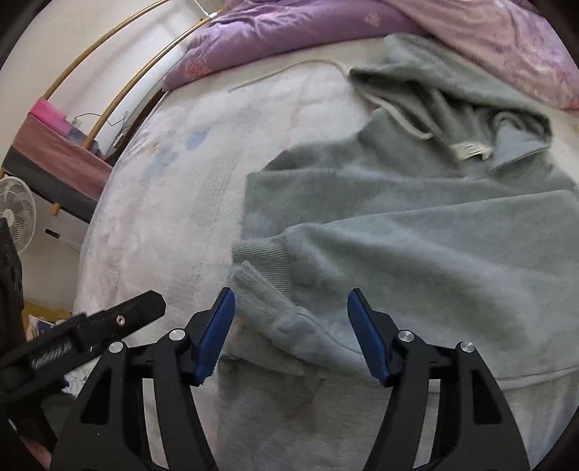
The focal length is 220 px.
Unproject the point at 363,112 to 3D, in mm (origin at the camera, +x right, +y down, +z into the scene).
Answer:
(92, -156, 241)

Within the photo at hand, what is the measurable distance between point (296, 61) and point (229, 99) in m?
0.160

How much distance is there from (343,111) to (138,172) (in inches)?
17.47

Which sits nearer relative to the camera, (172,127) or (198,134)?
(198,134)

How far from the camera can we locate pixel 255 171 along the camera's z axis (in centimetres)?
26.6

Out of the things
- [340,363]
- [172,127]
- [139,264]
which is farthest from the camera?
[172,127]

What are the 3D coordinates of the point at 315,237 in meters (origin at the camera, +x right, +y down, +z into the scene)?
(0.020, 0.002, 0.184)

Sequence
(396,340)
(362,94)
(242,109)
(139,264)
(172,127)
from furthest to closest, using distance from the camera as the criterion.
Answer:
(172,127), (242,109), (139,264), (362,94), (396,340)

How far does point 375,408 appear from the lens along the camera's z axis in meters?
0.130

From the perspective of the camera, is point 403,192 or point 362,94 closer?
point 403,192

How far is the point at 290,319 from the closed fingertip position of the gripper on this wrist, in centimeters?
4.0

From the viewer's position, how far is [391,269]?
0.545 feet

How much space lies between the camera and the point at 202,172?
312 mm

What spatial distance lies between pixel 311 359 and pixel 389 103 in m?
0.280

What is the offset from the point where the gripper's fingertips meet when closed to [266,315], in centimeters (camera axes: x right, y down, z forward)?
(-1.9, 2.5, 3.6)

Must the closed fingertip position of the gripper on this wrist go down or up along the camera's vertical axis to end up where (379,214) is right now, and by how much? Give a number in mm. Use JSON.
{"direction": "up", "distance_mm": 55}

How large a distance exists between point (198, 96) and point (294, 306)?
55.3 centimetres

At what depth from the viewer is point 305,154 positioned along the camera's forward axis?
0.795 ft

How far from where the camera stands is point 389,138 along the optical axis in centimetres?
21.1

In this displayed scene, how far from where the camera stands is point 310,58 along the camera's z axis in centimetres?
34.2

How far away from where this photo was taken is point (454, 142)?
17.6cm

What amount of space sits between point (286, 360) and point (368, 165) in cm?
20.0

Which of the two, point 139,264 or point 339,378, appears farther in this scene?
point 139,264

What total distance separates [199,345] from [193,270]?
0.196m

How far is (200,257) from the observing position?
253 mm

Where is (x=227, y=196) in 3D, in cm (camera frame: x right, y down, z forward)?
(-7.9, -4.9, 27.1)

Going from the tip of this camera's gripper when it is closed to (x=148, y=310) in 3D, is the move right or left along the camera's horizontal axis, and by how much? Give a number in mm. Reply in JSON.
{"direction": "left", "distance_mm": 87}
